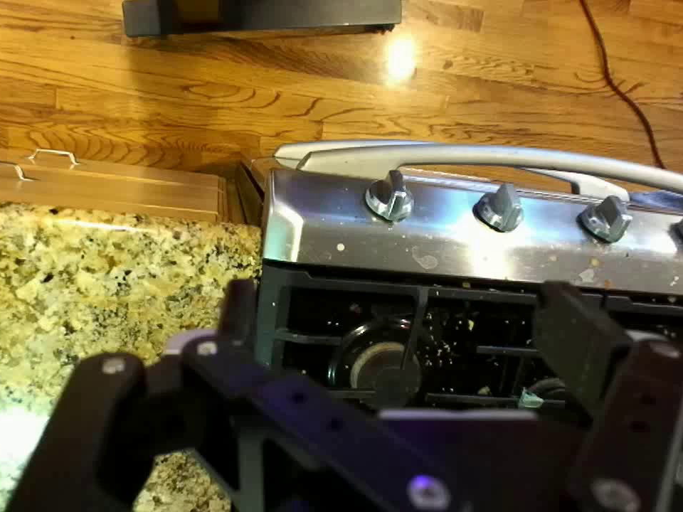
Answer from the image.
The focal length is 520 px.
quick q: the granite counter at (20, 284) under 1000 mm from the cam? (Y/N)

Y

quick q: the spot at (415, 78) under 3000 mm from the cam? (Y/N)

Y

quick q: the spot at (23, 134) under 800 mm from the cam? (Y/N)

N

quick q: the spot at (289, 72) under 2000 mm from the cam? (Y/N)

Y

